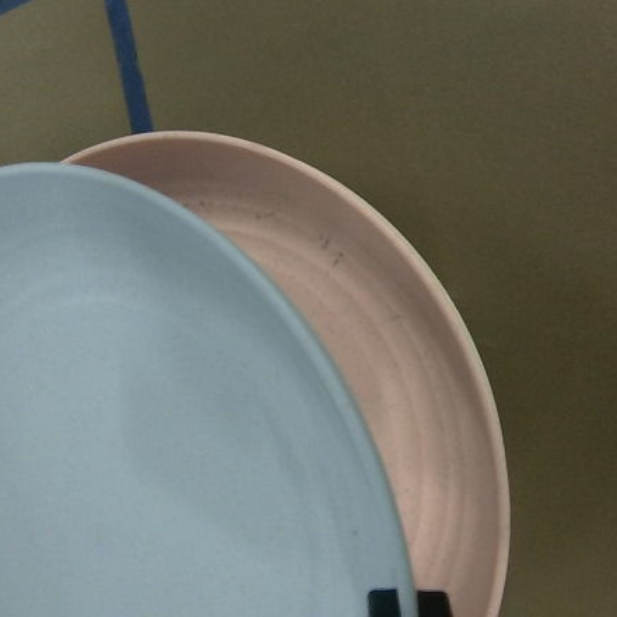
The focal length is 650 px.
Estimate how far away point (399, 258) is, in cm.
18.7
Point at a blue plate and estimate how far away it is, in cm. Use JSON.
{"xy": [137, 441], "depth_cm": 19.2}
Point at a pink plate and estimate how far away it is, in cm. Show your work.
Location: (389, 326)
Edges: (180, 131), (508, 531)
Span in pixels = √((508 − 180)² + (531 − 131)²) = 517 px
Real span ≈ 15.5 cm
Distance from the camera = focal length × real span ÷ span in pixels = 650 × 15.5 ÷ 517 = 19.5 cm
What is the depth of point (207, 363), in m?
0.185
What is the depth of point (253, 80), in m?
0.240
